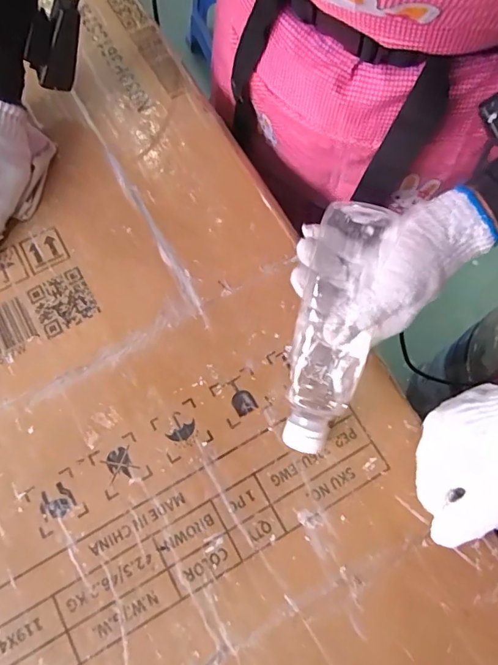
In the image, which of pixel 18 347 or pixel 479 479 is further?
pixel 18 347

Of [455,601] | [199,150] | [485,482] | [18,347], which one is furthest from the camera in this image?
[199,150]

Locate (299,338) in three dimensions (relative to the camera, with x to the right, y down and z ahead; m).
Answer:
(0.039, 0.004, 0.359)

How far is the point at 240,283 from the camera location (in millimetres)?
421

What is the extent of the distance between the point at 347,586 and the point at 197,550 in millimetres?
115

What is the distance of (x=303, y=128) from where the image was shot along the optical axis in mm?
418

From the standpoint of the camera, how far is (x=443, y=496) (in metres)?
0.341

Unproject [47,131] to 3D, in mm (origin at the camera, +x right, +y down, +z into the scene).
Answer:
(-200, -199, 465)

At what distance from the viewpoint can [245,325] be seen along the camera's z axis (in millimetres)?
409

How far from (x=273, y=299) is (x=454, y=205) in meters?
0.164

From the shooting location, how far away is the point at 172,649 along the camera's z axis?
1.091 feet

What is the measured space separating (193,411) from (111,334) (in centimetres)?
9.9

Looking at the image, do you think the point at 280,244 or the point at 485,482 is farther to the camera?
the point at 280,244

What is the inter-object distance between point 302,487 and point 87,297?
0.245 m

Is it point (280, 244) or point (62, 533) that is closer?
point (62, 533)

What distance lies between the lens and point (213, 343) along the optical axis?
15.86 inches

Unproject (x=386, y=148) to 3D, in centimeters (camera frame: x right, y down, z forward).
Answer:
(11.5, -15.4, 39.3)

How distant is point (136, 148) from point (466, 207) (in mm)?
313

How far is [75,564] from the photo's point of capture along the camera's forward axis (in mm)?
350

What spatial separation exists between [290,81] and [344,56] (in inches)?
1.92

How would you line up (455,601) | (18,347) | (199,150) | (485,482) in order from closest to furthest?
(485,482)
(455,601)
(18,347)
(199,150)

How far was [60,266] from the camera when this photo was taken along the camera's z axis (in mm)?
422

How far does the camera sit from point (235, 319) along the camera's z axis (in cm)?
41.1
